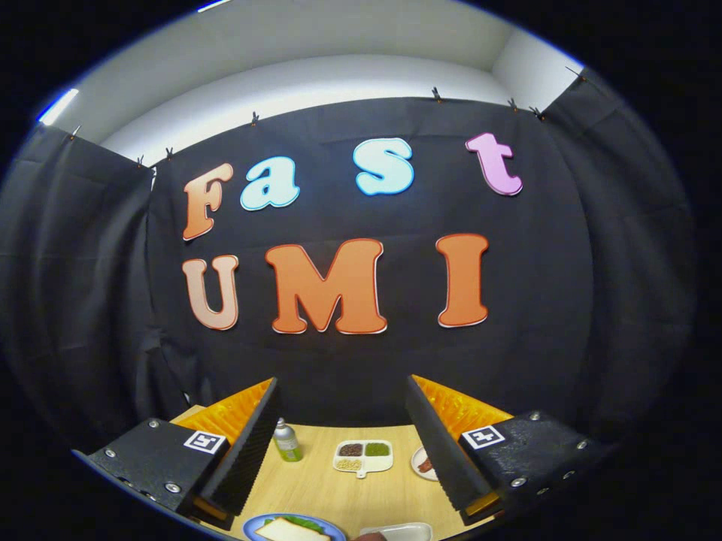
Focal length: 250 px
Prompt: Please compare the green label at (287, 442) and the point at (435, 267) and say which is nearer to the camera.
Response: the green label at (287, 442)

Prompt: What's the range from the camera to the point at (375, 328)? Round it.
Response: roughly 69 centimeters

Prompt: Distance of the point at (247, 134) relative to the green label at (287, 442)? Round it.
Response: roughly 129 centimeters

Prompt: From the camera, how far is the point at (332, 127)? Round it.
Response: roughly 79 centimeters

Prompt: I'm trying to tell which is farther from the camera, the point at (247, 134) or the point at (413, 314).
Response: the point at (247, 134)

Prompt: Would the point at (373, 265) be more than 200 centimeters from the camera in this shot? Yes or no?
Response: no

Prompt: What distance is there between the point at (373, 265) and the point at (332, 127)? Round it.
Response: roughly 63 centimeters

